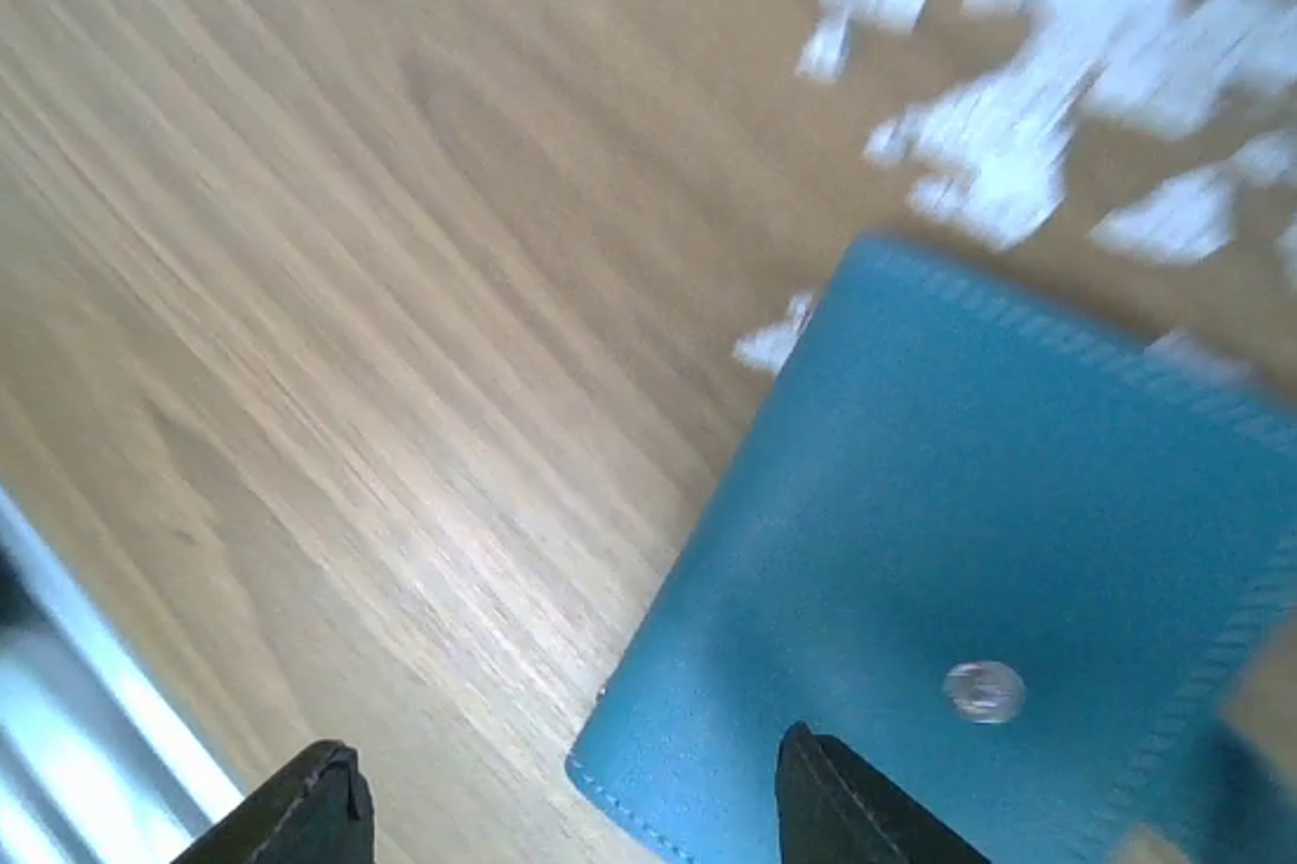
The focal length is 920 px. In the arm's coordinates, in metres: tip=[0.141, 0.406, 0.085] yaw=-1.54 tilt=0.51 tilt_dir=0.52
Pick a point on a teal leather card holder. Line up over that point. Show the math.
Teal leather card holder: at (973, 481)
Going straight down, the gripper lands at: (666, 668)
Gap right in the picture ≈ 0.046 m
Gap up in the picture ≈ 0.031 m
Picture right, in the arm's axes = (cos(yaw), sin(yaw)) = (cos(-1.54), sin(-1.54)) = (0.031, -1.000)
Picture up, in the arm's axes = (-sin(yaw), cos(yaw)) = (1.000, 0.031)
Move = gap right × picture right + gap up × picture up = 0.046 × (0.031, -1.000) + 0.031 × (1.000, 0.031) = (0.032, -0.045) m
New position = tip + move = (0.141, 0.406) + (0.032, -0.045) = (0.173, 0.361) m
Length of the move = √(0.032² + (-0.045)²) = 0.055 m
Already lined up (within 0.02 m)? 0.055 ≥ 0.02, so no
